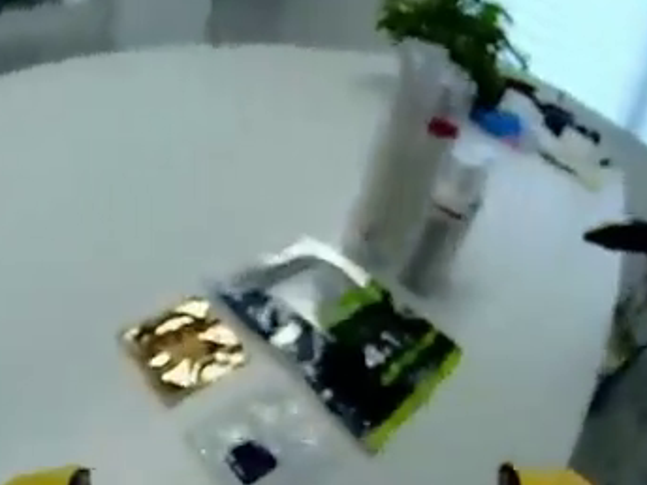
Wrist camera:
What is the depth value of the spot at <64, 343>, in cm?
approx. 20.7 cm
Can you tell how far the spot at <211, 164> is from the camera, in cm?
approx. 43.1 cm
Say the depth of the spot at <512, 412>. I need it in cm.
approx. 25.1 cm
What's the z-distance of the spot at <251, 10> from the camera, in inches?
approx. 109.3 in
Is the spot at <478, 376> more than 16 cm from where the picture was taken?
yep
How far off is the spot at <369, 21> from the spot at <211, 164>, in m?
approx. 2.431 m
